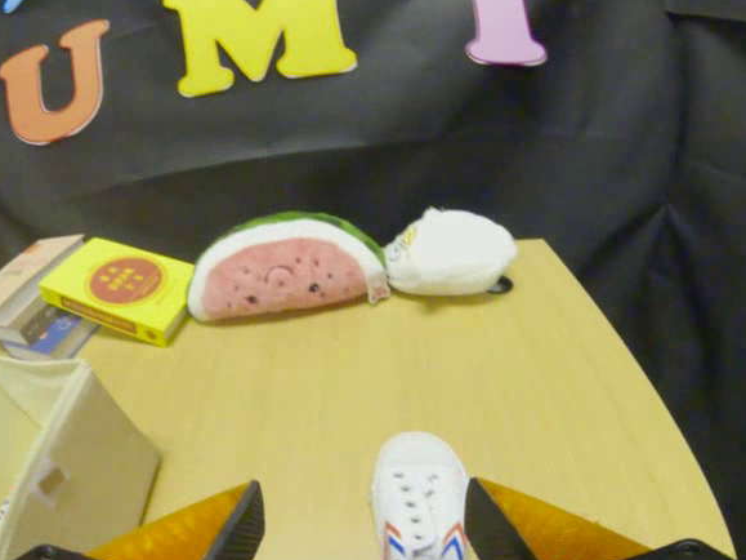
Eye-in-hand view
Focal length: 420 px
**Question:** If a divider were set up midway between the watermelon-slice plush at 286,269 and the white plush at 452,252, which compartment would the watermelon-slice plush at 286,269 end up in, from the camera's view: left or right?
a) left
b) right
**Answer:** a

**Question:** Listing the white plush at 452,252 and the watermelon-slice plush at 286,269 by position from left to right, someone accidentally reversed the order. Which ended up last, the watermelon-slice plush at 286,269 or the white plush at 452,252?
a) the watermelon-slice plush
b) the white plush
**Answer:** a

